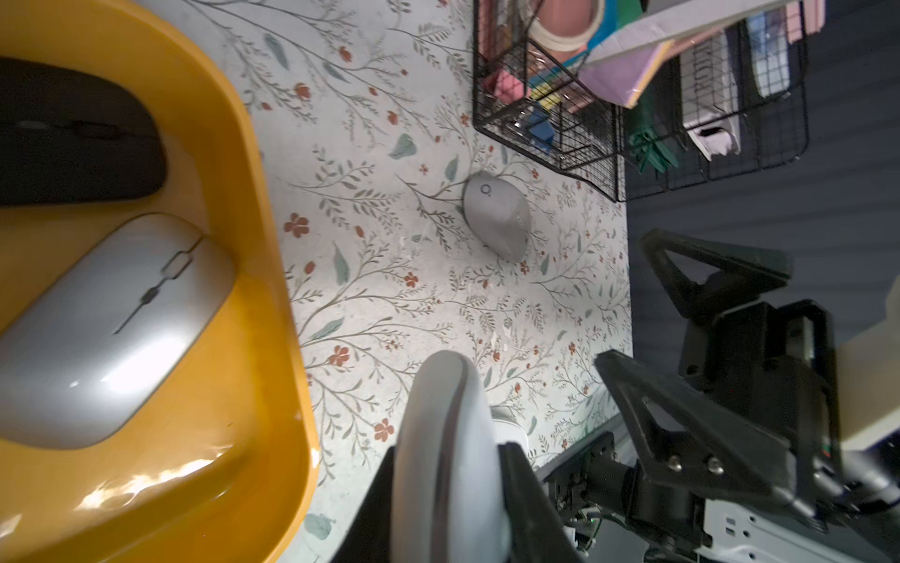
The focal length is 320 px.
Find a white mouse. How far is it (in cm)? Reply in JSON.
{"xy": [496, 220], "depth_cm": 33.1}
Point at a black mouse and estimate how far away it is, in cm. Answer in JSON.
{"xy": [73, 141], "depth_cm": 13.9}
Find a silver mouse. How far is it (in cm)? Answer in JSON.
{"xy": [106, 331], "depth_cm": 14.3}
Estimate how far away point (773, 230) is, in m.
0.556
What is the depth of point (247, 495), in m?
0.182
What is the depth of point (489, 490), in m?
0.063
